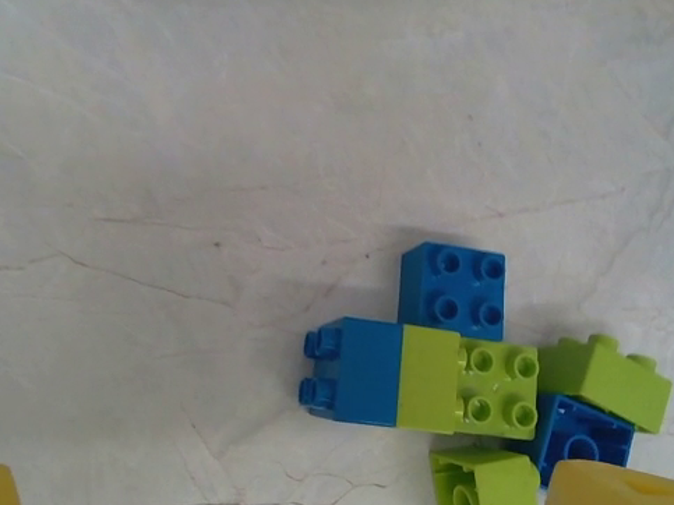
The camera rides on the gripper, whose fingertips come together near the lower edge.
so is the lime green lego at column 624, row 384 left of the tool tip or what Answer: no
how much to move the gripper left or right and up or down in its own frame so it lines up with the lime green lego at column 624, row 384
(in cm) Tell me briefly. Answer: Move the gripper 11.5 centimeters right and 3.7 centimeters down.
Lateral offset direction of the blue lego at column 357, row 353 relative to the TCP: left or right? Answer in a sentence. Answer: With the gripper as reference, the blue lego at column 357, row 353 sits to the right.
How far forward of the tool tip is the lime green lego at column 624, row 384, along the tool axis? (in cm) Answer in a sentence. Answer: The forward offset of the lime green lego at column 624, row 384 from the gripper's fingertips along the tool axis is 8.0 centimeters.
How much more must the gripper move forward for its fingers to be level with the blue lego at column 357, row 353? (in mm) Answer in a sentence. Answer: The axial distance from the jaws to the blue lego at column 357, row 353 is 72 millimeters.
